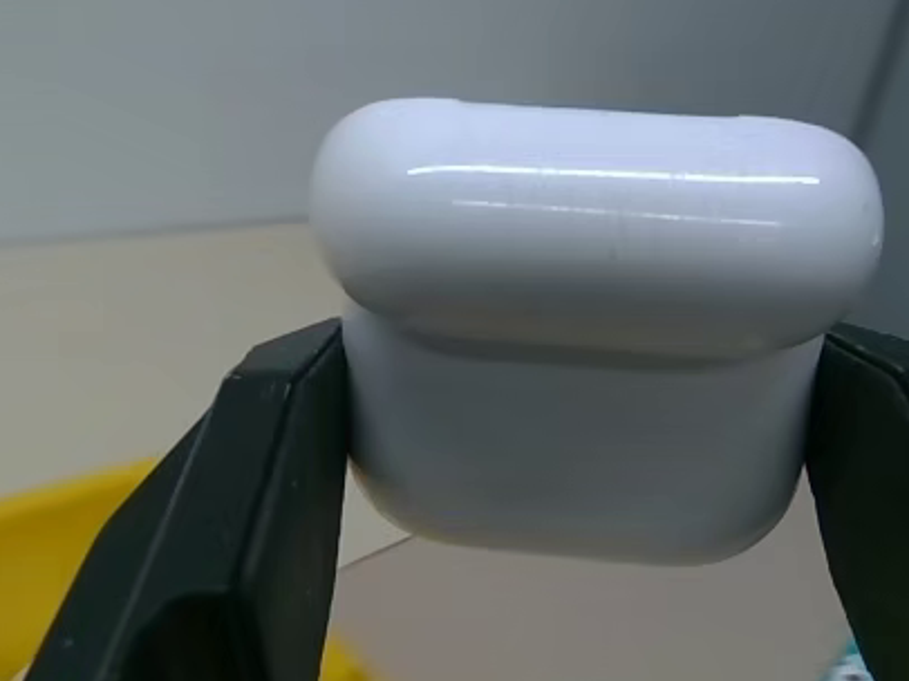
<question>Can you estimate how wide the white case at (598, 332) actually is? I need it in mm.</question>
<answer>I'd put it at 47 millimeters.</answer>
